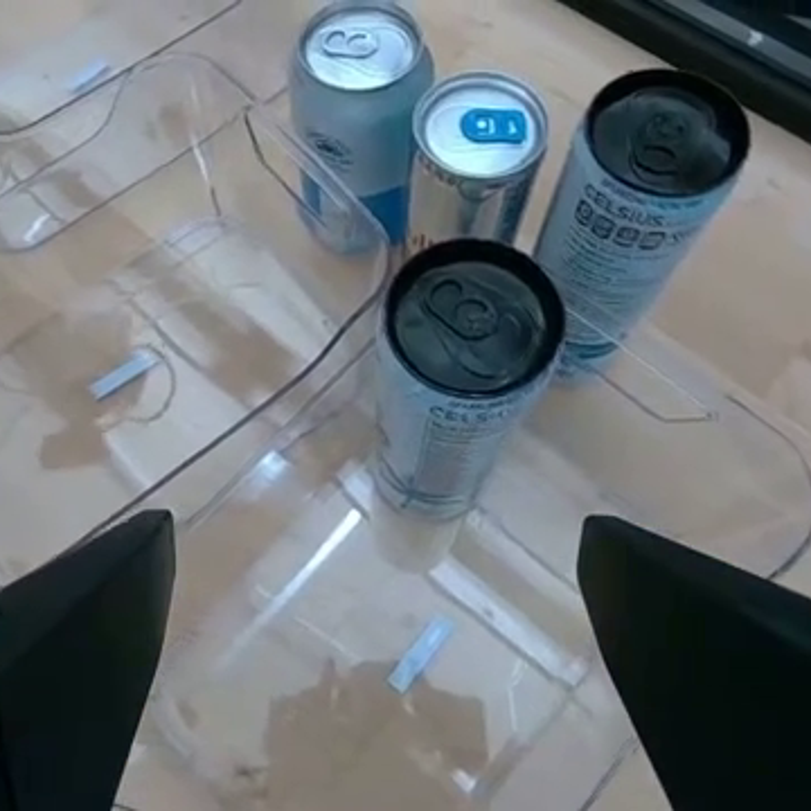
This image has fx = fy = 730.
Q1. With the gripper held fixed, is a leftward move what the black-topped can at pixel <661, 136> needs to line up with it? True or false?
A1. True

Q2. Which horizontal direction in the frame leads the black-topped can at pixel <661, 136> to the blue can at pixel <361, 77>?
A2. Left

Q3. So the gripper's too close to the blue can at pixel <361, 77> — which way should it move in the image, up or down?
A3. Down

